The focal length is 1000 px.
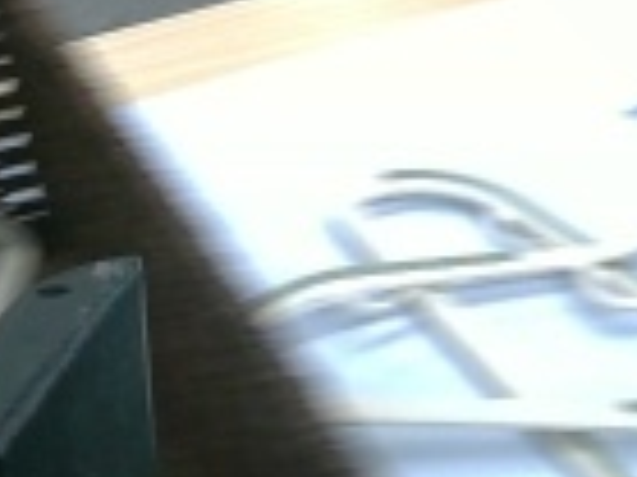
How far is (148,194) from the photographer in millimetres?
238

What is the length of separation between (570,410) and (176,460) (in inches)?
5.15

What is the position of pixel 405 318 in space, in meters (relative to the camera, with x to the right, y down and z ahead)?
(0.033, 0.030, 0.366)

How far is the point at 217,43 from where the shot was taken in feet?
1.775

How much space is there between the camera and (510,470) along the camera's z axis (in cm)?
31.6

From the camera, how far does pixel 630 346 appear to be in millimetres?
355

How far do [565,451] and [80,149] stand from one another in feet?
0.587

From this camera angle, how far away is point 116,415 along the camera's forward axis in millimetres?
92

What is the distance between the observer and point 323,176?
1.397 ft

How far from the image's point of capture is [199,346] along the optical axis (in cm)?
23.7

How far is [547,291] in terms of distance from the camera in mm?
375

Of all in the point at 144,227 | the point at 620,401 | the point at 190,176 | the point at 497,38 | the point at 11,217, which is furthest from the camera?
the point at 497,38

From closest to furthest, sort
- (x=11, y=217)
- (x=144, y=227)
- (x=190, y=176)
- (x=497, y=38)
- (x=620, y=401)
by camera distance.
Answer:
1. (x=144, y=227)
2. (x=620, y=401)
3. (x=11, y=217)
4. (x=190, y=176)
5. (x=497, y=38)

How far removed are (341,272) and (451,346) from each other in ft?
0.174

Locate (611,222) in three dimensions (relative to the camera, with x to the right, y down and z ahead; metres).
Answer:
(0.122, -0.007, 0.405)

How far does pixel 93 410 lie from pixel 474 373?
0.891 ft

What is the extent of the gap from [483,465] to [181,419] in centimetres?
10.0

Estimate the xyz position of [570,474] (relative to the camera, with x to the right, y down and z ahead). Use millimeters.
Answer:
(81, 76, 314)

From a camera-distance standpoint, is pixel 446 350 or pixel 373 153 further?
pixel 373 153

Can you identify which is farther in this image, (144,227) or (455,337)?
(455,337)

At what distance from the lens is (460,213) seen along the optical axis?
40.9 cm

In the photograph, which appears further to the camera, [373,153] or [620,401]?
[373,153]

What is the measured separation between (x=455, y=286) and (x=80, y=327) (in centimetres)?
30.1
